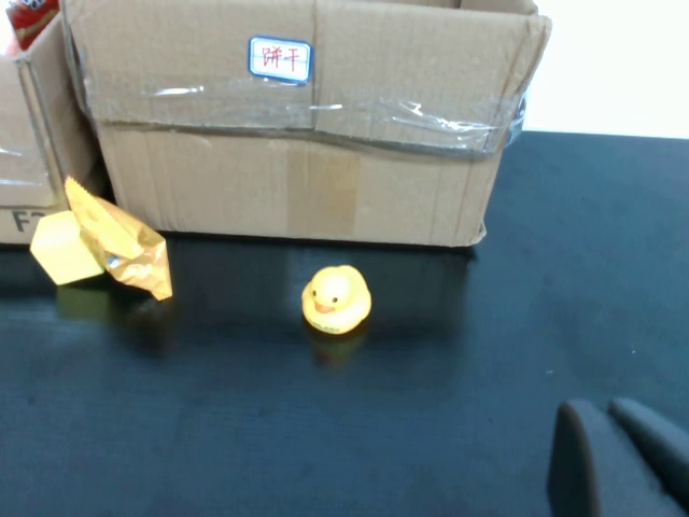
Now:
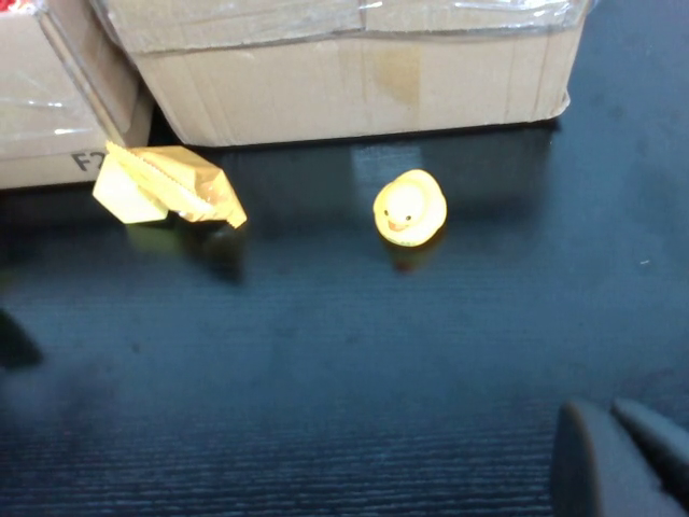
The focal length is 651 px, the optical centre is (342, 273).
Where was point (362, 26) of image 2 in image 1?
[312, 126]
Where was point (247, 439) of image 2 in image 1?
[135, 502]
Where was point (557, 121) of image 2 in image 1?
[474, 251]
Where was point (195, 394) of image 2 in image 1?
[87, 451]
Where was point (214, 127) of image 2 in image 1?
[160, 210]
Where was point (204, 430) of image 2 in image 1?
[89, 488]
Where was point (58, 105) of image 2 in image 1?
[14, 153]
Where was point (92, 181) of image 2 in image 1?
[26, 243]
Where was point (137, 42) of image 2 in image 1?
[105, 110]
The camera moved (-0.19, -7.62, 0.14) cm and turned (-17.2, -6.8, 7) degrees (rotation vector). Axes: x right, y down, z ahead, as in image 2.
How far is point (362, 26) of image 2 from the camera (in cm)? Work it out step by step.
Match in image 1: (312, 126)
Lens distortion: small
Without the rotation = (312, 126) rotated by (17.2, 6.8, -7) degrees = (358, -101)
Shift in y = -101 - 26 = -127 px
Pixels from centre = -101 - 273 = -374 px
Depth = (focal length * move down - pixels from centre * move ahead) / shift = (651 * (-7.62) - (-374) * 0.14) / (-127) = (-4960.62 - (-52.36)) / (-127) = -4908.26 / (-127) = 38.6 cm
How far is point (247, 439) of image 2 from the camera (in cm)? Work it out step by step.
Match in image 1: (135, 502)
Lens distortion: small
Without the rotation = (135, 502) rotated by (17.2, 6.8, -7) degrees = (243, 311)
Shift in y = 311 - 439 = -128 px
Pixels from centre = 311 - 273 = 38 px
Depth = (focal length * move down - pixels from centre * move ahead) / shift = (651 * (-7.62) - 38 * 0.14) / (-128) = (-4960.62 - 5.32) / (-128) = -4965.94 / (-128) = 38.8 cm
